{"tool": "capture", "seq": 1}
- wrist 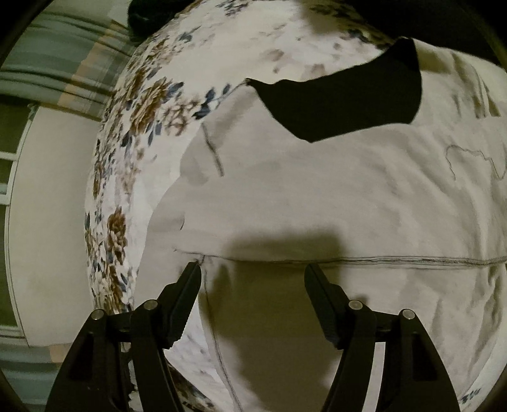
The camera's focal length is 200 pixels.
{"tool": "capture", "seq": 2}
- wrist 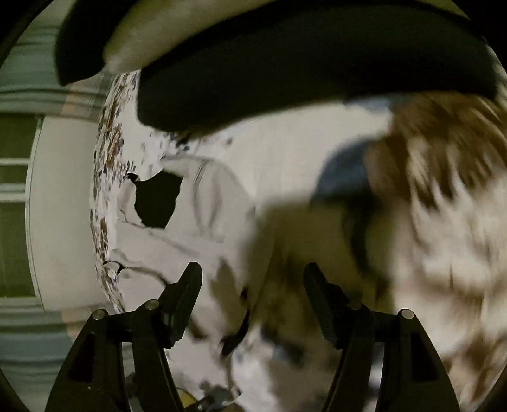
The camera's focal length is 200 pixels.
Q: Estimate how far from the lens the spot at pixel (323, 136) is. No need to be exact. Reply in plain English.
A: Close to 5 in.
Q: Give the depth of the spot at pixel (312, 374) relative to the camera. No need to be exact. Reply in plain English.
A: The depth is 5 in.
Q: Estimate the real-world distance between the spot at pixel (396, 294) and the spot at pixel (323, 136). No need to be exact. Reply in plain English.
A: Straight line: 4 in.
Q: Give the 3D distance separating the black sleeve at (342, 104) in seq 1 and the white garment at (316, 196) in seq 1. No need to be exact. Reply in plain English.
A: About 4 in, straight-line.
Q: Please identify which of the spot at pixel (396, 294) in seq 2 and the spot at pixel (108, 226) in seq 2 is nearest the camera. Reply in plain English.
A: Should be the spot at pixel (396, 294) in seq 2.
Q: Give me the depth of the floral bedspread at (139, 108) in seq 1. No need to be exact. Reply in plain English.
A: Somewhere near 16 in.
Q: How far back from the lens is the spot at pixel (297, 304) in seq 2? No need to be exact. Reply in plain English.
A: I'd say 5 in.
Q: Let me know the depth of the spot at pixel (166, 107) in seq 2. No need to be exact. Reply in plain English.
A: That's 6 in.
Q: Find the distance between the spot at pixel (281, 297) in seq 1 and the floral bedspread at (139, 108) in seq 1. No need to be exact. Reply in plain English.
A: Roughly 22 in.
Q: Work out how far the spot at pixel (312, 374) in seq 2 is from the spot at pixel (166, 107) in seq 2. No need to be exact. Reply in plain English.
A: It's about 11 in.
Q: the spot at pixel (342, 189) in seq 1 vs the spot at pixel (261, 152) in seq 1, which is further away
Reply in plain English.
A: Probably the spot at pixel (261, 152) in seq 1.
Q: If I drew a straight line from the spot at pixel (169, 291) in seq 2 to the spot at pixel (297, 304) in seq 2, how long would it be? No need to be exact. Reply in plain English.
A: It comes to 4 in.
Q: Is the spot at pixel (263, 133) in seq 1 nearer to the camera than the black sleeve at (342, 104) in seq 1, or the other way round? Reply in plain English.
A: I'd say the black sleeve at (342, 104) in seq 1.
